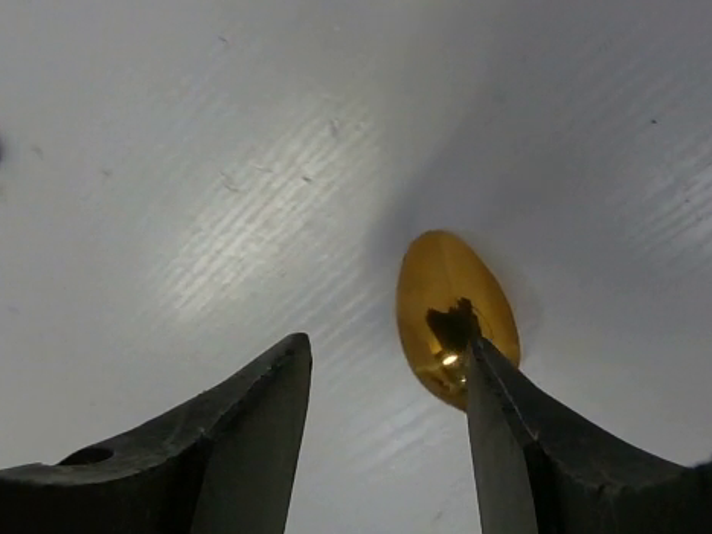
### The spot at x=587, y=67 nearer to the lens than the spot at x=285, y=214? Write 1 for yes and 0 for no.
1

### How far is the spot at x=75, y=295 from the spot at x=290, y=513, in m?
0.109 m

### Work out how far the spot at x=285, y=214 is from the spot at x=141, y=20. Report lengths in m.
0.065 m

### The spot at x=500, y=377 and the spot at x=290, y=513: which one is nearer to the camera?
The spot at x=500, y=377

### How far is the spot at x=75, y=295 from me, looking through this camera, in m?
0.206 m

